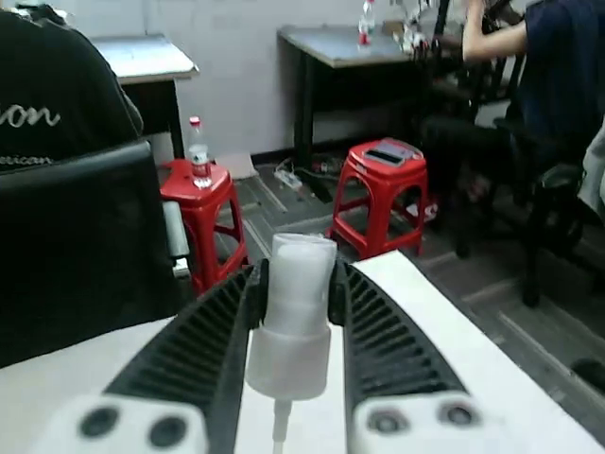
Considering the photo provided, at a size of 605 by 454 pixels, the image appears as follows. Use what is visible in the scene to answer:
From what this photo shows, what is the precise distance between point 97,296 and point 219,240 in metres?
1.081

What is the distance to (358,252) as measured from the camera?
1.727m

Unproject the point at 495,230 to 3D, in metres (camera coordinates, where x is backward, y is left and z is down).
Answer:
(-1.929, -0.834, 0.014)

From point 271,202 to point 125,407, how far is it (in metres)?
1.970

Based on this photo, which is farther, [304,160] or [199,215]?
[304,160]

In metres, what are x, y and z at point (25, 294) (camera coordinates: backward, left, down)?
(-0.594, 0.397, 0.094)

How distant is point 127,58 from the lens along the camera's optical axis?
1622 millimetres

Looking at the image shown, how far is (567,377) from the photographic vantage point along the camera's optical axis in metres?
1.320

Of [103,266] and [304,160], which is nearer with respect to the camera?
[103,266]

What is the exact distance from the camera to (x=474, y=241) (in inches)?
73.03

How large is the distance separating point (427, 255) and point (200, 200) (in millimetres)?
973

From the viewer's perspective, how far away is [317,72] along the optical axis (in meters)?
2.063

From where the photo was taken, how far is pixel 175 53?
67.46 inches

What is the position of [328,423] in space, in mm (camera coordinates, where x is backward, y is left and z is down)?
(-470, -19, 215)

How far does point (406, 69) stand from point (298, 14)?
2.048 feet

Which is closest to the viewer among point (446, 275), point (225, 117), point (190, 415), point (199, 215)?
point (190, 415)

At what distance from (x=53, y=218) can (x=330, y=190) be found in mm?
1669

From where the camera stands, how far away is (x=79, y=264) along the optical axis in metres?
0.603

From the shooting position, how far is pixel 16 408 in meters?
0.473

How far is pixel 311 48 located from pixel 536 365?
148.9 centimetres

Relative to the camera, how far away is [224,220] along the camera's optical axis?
187.9 cm

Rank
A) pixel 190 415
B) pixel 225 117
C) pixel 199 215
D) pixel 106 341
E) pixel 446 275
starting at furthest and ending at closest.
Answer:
pixel 225 117
pixel 446 275
pixel 199 215
pixel 106 341
pixel 190 415

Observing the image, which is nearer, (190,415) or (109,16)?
(190,415)
